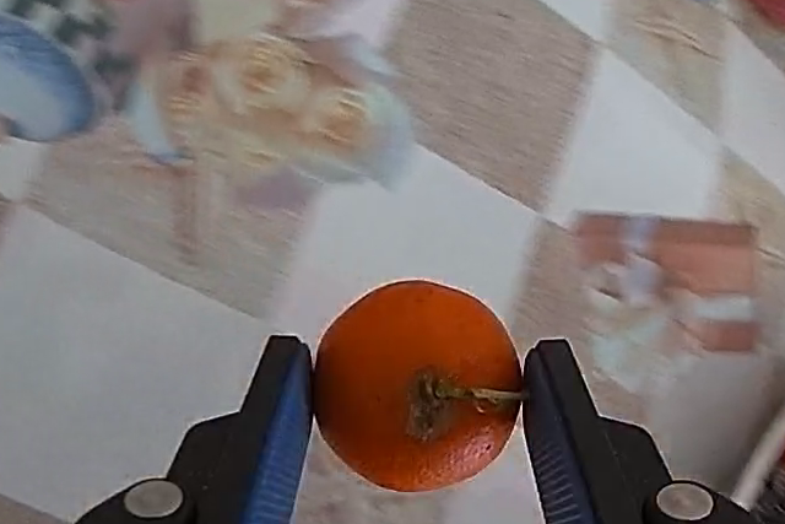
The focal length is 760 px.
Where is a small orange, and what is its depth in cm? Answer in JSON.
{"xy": [420, 366], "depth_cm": 10.7}
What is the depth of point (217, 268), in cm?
16.7
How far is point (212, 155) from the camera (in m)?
0.171
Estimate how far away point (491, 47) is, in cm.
21.5
